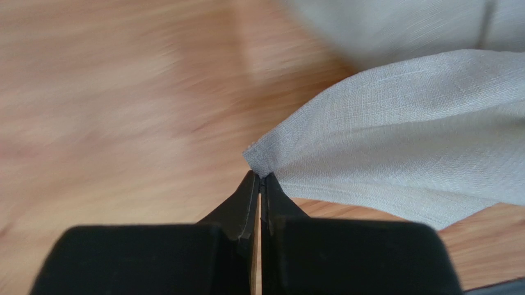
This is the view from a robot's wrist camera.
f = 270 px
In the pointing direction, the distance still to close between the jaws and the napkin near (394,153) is 1.0 inches.
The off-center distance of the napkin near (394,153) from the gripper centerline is 3.5 inches right.
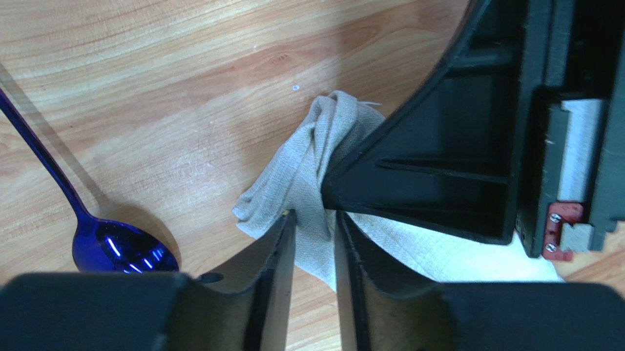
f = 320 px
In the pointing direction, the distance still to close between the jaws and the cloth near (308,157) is 1.0 inches.
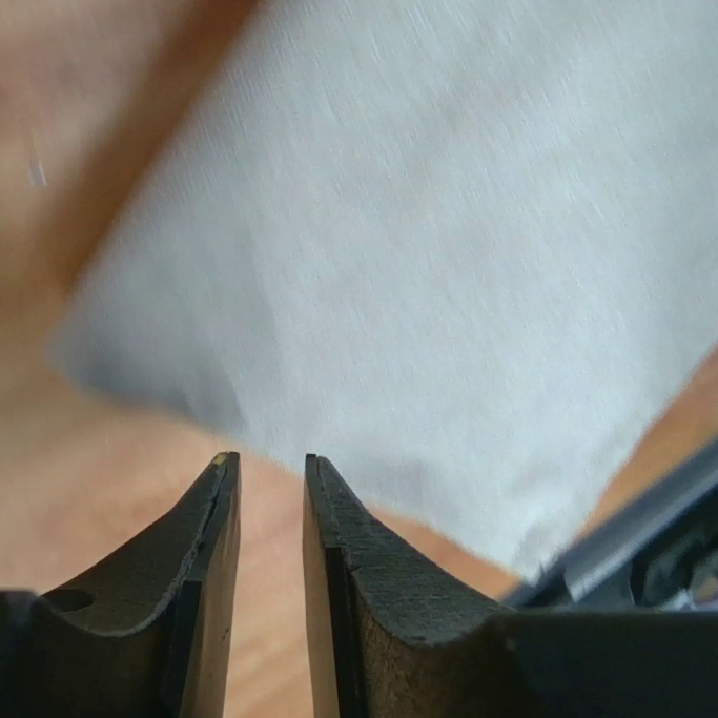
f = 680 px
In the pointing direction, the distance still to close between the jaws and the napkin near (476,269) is 2.9 inches.
